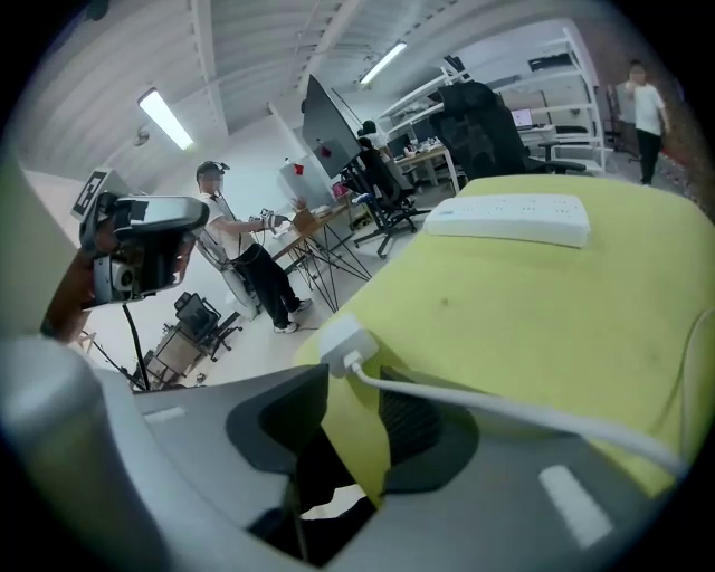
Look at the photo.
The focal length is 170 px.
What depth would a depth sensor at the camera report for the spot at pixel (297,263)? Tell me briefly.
3.03 m from the camera.

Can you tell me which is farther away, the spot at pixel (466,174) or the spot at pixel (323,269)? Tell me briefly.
The spot at pixel (323,269).

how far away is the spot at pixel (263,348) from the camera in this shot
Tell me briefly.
Around 1.64 m.

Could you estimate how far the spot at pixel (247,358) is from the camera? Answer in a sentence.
The depth is 1.63 m.

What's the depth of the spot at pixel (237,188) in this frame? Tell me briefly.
Roughly 2.20 m.

